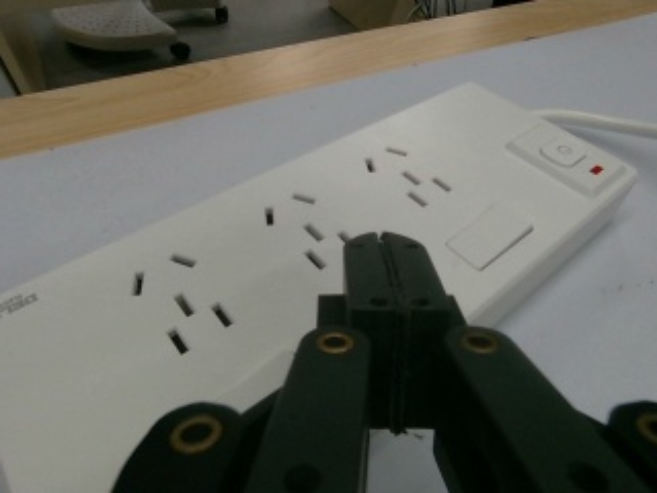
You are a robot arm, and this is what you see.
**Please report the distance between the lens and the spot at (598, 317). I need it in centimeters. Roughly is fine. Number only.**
15

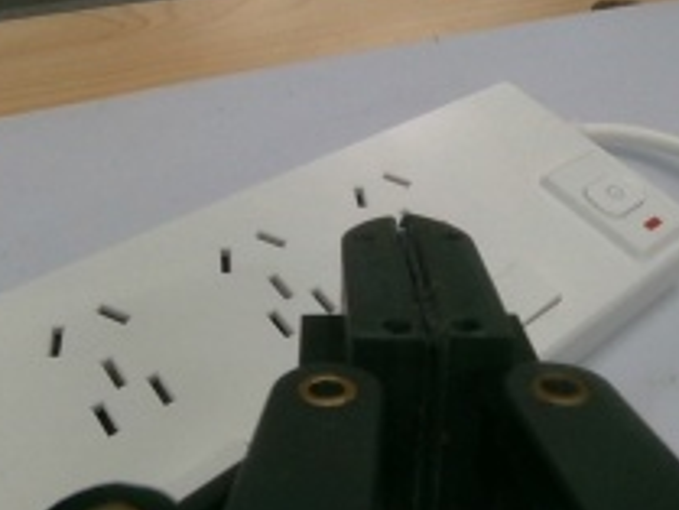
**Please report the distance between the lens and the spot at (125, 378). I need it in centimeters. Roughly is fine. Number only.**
15

